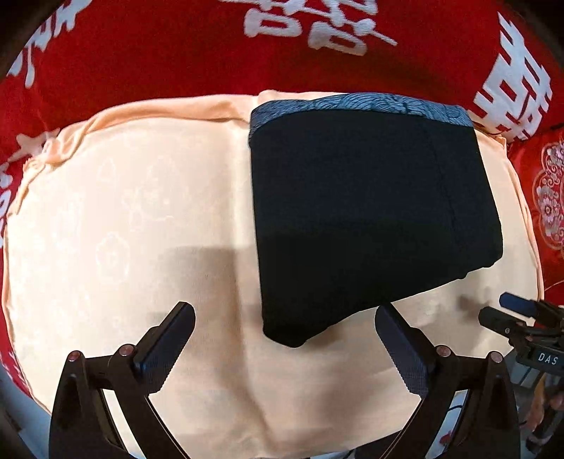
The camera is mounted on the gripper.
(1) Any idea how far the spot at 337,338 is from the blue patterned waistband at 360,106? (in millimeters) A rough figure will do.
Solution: 206 mm
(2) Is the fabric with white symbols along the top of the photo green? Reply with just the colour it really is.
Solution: Red
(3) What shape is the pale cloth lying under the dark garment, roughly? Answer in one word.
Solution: Rectangular
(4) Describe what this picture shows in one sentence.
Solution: A black garment with a blue patterned band lies on a pale peach cloth, with red fabric bearing white symbols behind it and black robot grippers at the bottom and right.
